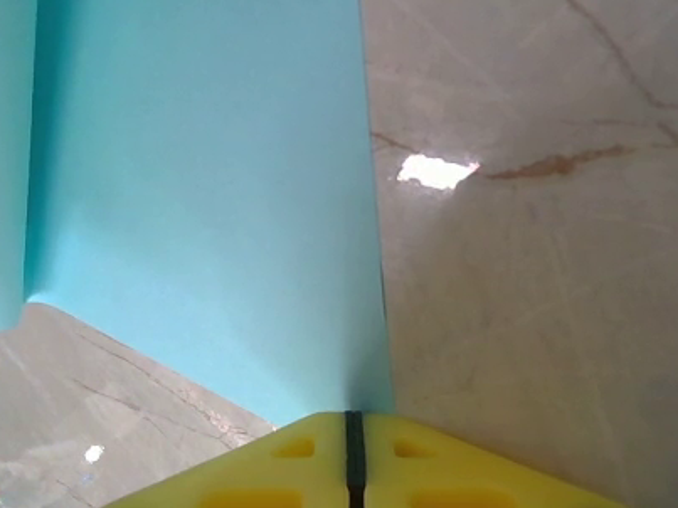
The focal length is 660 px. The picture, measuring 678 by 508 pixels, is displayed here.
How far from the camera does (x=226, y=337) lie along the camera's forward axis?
0.11m

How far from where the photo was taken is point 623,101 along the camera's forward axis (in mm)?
50

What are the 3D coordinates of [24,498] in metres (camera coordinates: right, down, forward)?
(-0.122, 0.095, 0.265)

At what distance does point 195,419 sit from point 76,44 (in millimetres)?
73

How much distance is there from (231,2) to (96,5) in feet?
0.08

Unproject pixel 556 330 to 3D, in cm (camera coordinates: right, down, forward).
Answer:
(2.1, 0.8, 6.6)

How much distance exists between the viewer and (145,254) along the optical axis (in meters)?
0.11

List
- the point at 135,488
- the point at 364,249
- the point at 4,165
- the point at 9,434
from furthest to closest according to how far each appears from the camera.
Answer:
the point at 9,434 > the point at 135,488 > the point at 4,165 > the point at 364,249

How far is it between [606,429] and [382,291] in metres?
0.03

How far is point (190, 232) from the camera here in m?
0.10

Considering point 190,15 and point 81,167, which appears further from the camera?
point 81,167

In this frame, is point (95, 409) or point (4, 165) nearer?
point (4, 165)

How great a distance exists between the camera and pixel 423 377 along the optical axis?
0.269 ft

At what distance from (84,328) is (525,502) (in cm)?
10.3

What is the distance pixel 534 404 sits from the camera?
2.87 inches

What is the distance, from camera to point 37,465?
0.740 feet

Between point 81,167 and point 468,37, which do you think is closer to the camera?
point 468,37

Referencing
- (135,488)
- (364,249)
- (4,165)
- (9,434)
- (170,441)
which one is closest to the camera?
(364,249)

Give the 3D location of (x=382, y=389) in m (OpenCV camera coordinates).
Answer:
(0.006, 0.018, 0.088)

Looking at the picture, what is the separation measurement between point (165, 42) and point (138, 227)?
0.04 metres

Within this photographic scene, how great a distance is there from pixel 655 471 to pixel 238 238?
0.06 metres

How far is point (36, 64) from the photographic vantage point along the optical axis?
0.10 metres

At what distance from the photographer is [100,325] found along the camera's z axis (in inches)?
5.31
